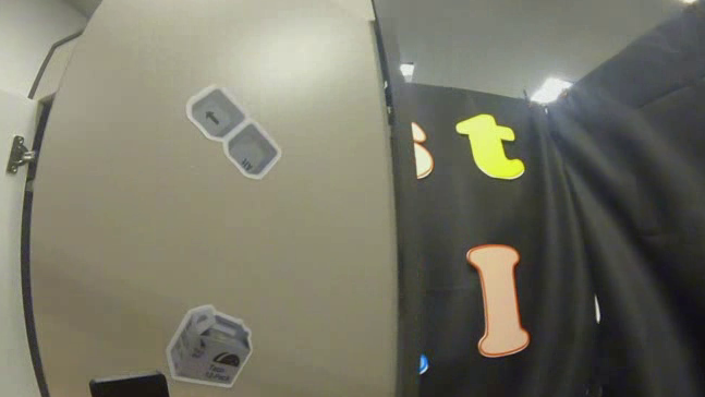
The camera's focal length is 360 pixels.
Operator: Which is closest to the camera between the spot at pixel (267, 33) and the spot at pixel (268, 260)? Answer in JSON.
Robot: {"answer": "spot at pixel (268, 260)"}
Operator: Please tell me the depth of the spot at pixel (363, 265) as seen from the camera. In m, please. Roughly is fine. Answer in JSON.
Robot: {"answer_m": 0.27}
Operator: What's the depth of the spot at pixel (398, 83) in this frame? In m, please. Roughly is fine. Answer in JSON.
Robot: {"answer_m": 0.32}
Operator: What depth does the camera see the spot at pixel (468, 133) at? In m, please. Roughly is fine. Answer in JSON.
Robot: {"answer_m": 1.03}
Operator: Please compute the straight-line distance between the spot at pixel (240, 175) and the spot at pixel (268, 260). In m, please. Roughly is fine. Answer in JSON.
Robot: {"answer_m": 0.08}
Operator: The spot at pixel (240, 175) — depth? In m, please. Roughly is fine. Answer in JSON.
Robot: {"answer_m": 0.26}
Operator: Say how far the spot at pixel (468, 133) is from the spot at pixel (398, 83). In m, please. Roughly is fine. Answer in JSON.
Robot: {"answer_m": 0.78}
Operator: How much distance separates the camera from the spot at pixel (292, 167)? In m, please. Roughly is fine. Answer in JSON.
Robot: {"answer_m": 0.27}
